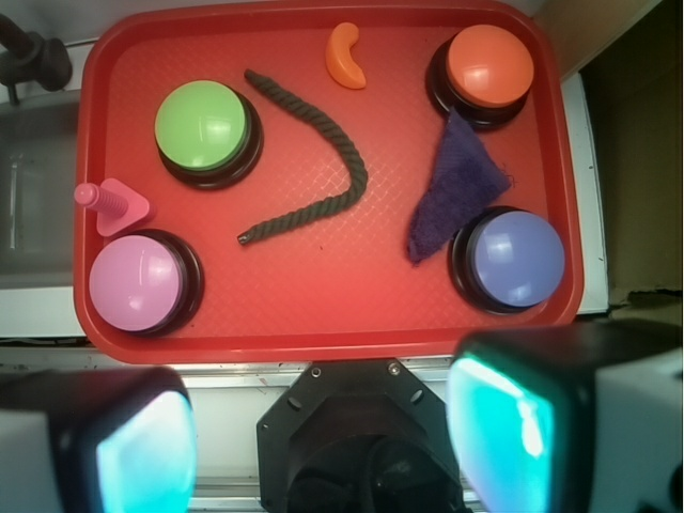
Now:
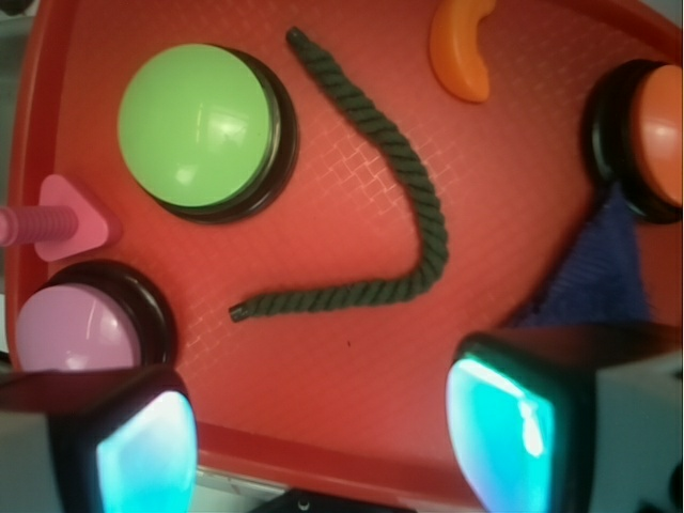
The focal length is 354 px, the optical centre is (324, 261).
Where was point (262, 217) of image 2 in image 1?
[248, 178]
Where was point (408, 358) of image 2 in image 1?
[362, 248]
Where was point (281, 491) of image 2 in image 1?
[297, 372]
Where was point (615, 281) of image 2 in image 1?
[472, 162]
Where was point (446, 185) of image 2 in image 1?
[356, 135]
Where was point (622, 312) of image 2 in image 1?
[486, 180]
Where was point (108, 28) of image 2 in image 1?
[133, 89]
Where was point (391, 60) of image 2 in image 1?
[306, 76]
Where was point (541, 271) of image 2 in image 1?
[429, 173]
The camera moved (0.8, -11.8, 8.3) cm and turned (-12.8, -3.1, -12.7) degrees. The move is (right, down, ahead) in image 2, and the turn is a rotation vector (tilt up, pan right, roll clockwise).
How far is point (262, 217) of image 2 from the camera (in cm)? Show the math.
In image 1: (248, 178)
Lens distortion: small
With the camera's turn undone = (248, 178) rotated by (12.8, 3.1, 12.7) degrees = (293, 76)
Parallax in y = 76 - 217 = -141 px
Pixels from centre = 76 - 261 = -185 px
Depth = (focal length * move down - pixels from centre * move ahead) / parallax = (354 * (-11.8) - (-185) * 8.3) / (-141) = (-4177.2 - (-1535.5)) / (-141) = -2641.7 / (-141) = 18.7 cm
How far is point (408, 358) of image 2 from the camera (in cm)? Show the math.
In image 1: (362, 248)
Lens distortion: small
With the camera's turn undone = (362, 248) rotated by (12.8, 3.1, 12.7) degrees = (394, 178)
Parallax in y = 178 - 358 = -180 px
Pixels from centre = 178 - 261 = -83 px
Depth = (focal length * move down - pixels from centre * move ahead) / parallax = (354 * (-11.8) - (-83) * 8.3) / (-180) = (-4177.2 - (-688.9)) / (-180) = -3488.3 / (-180) = 19.4 cm
